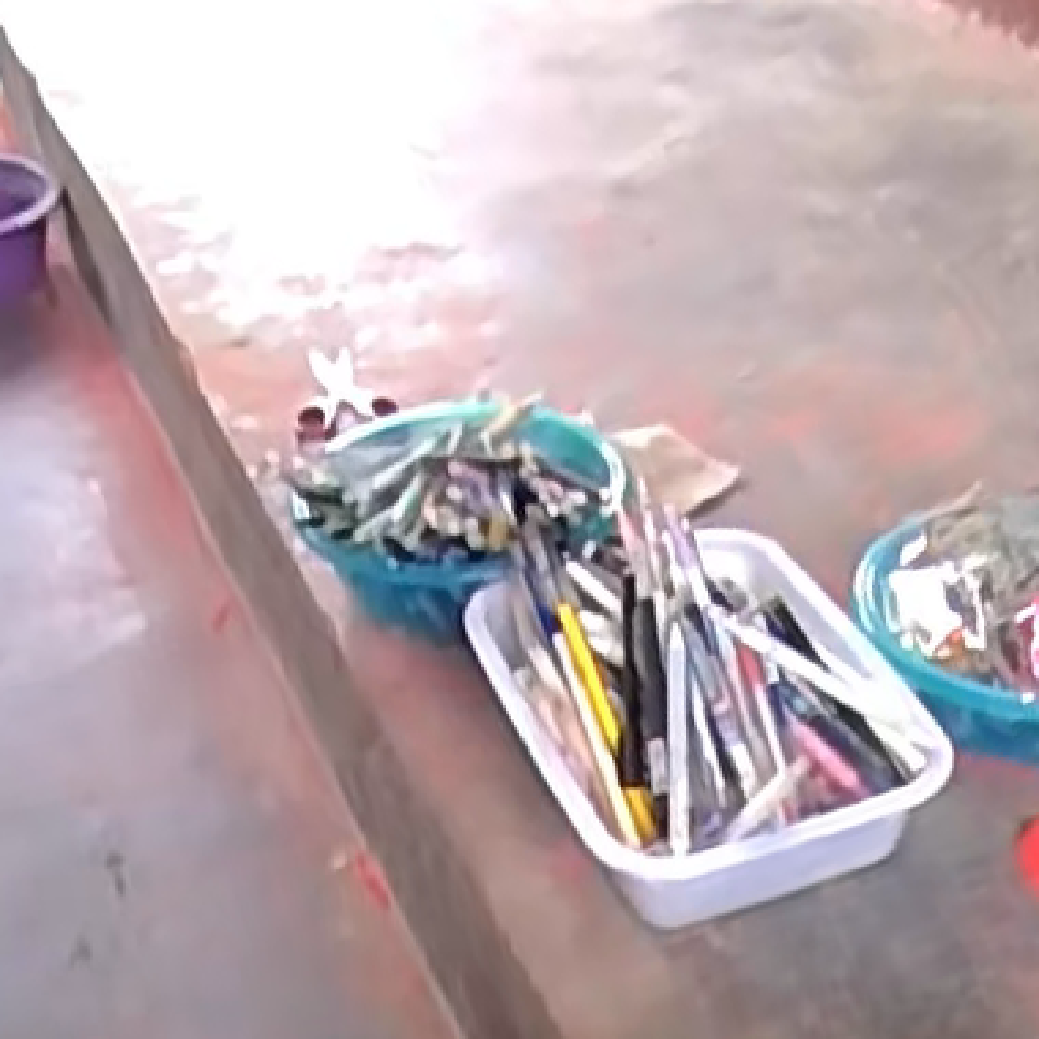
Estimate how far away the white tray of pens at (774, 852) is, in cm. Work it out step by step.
Opposite edges: (697, 530), (882, 860)
Real span ~ 22.0 cm
Span in pixels = sqrt((882 - 697)**2 + (860 - 530)**2) = 378 px
Focal length ~ 1710 px
Distance from the camera = focal length * real span / span in pixels = 1710 * 22.0 / 378 = 99.5 cm
